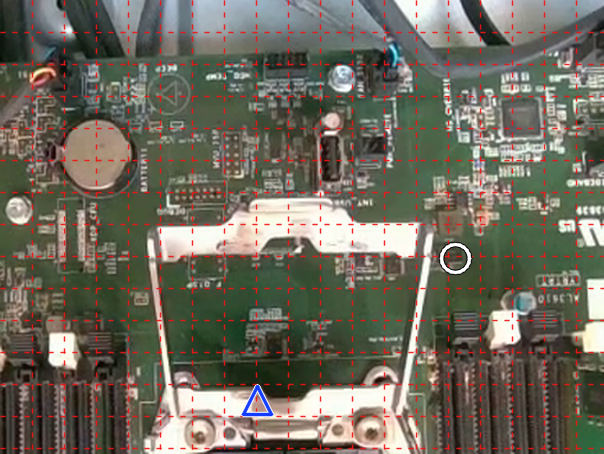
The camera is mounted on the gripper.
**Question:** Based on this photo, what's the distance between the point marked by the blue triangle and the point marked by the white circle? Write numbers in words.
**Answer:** seven centimetres

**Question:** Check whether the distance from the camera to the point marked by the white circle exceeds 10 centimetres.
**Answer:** yes

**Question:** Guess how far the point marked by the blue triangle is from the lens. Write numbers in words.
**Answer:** seventeen centimetres

